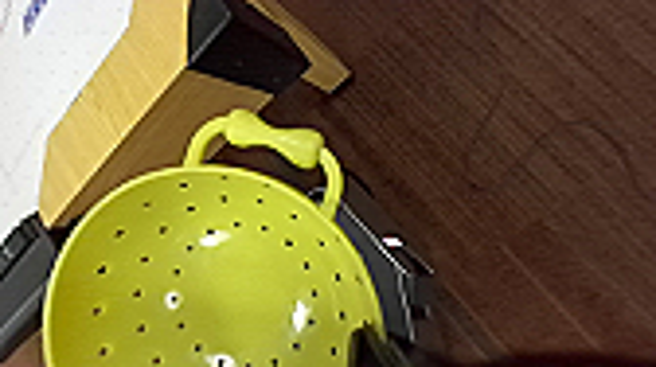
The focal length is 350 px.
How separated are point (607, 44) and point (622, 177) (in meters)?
0.301

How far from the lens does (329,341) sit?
0.515ft

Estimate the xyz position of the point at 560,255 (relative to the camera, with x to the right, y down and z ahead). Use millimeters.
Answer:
(559, 174, 844)

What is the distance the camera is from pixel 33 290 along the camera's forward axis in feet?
1.202

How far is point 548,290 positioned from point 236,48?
0.927m

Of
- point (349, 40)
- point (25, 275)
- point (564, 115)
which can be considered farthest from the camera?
point (349, 40)

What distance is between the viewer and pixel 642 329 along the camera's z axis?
79.9cm

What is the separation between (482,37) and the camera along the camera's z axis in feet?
2.866

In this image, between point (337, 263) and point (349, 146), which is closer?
point (337, 263)

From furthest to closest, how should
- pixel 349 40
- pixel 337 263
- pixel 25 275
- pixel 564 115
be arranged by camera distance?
1. pixel 349 40
2. pixel 564 115
3. pixel 25 275
4. pixel 337 263

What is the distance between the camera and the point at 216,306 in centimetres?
15.8

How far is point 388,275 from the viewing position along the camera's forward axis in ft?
2.318

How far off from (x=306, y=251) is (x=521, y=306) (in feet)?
3.022

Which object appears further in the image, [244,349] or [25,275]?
[25,275]

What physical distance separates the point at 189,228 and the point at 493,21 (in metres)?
0.944

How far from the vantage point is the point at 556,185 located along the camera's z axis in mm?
836

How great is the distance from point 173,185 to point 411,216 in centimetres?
87.9

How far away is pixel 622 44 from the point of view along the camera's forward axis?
2.560ft

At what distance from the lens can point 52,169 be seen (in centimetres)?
32.8

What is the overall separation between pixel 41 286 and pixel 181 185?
13.27 inches

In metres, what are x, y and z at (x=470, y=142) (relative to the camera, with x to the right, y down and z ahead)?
(0.365, -0.105, 0.898)

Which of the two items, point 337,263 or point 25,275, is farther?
point 25,275

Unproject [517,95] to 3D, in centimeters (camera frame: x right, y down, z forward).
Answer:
(46.3, -21.4, 85.8)
